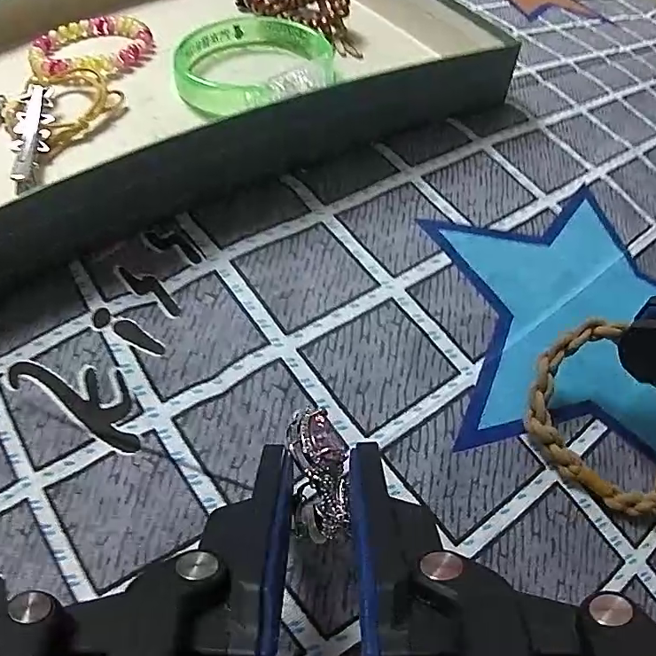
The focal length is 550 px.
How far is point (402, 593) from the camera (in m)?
0.07
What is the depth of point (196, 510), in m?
0.14
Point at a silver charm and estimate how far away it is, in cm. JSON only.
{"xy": [324, 495], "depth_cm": 12.6}
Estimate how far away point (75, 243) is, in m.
0.17
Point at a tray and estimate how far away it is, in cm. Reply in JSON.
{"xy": [412, 27], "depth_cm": 28.2}
